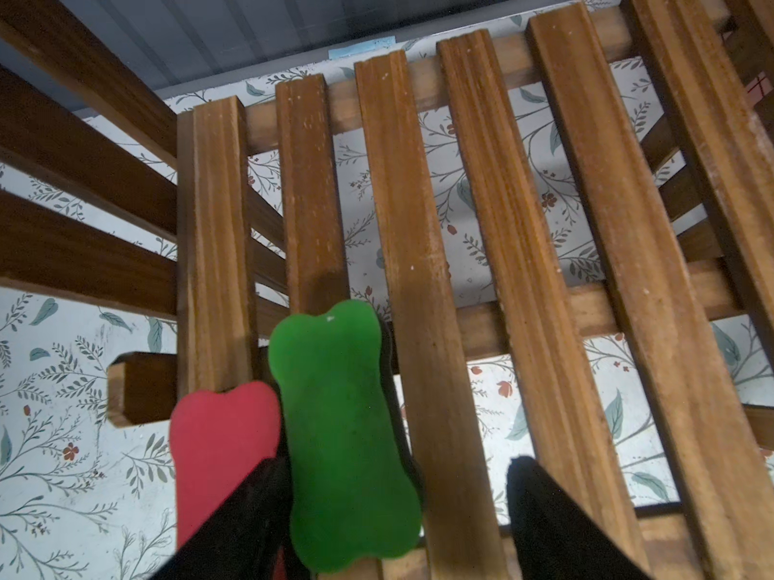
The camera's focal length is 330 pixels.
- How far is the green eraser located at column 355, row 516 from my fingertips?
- 15 millimetres.
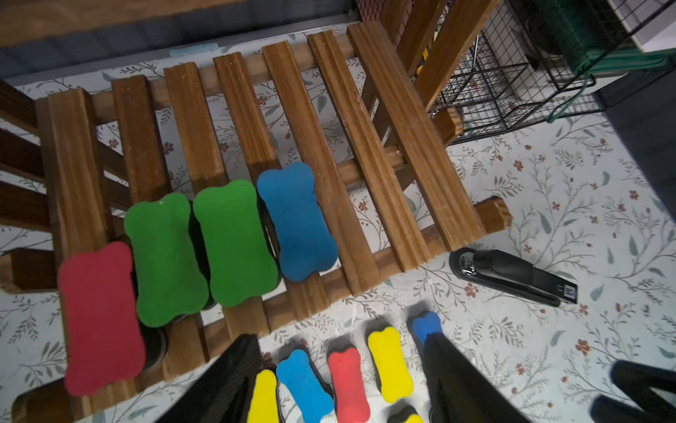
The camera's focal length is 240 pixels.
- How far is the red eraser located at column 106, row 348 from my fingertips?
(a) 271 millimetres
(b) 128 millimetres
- (b) 128 millimetres
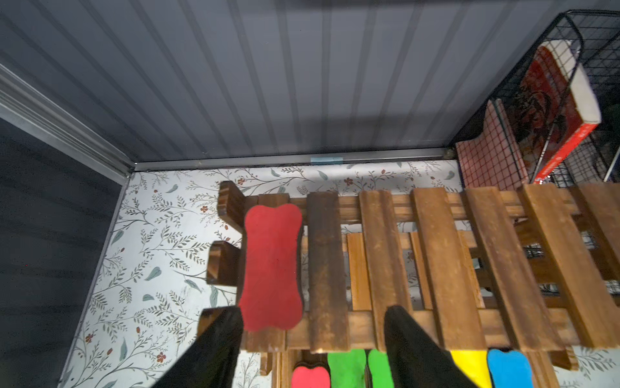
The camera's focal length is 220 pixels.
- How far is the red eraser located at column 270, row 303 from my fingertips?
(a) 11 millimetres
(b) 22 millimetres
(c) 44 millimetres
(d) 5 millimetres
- (c) 44 millimetres
